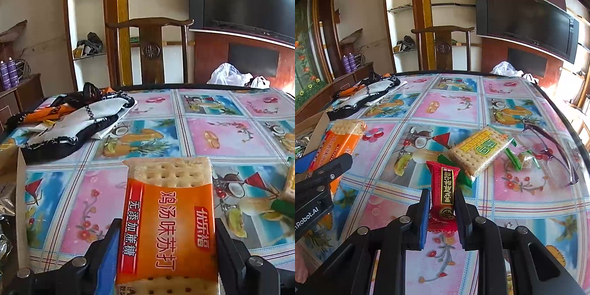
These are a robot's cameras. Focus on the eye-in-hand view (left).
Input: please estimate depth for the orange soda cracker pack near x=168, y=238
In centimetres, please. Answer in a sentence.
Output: From the lens, the orange soda cracker pack near x=168, y=238 is about 9.7 centimetres away.
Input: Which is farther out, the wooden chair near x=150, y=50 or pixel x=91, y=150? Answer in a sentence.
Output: Of the wooden chair near x=150, y=50 and pixel x=91, y=150, the more remote from the camera is the wooden chair near x=150, y=50.
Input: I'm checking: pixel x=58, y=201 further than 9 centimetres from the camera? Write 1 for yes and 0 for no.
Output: 1
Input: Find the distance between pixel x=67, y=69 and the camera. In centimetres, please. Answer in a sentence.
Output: Relative to the camera, pixel x=67, y=69 sits at a depth of 144.0 centimetres.
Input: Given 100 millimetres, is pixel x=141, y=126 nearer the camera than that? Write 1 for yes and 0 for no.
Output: 0
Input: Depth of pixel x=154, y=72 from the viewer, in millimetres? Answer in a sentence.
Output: Pixel x=154, y=72 has a depth from the camera of 1010 millimetres.
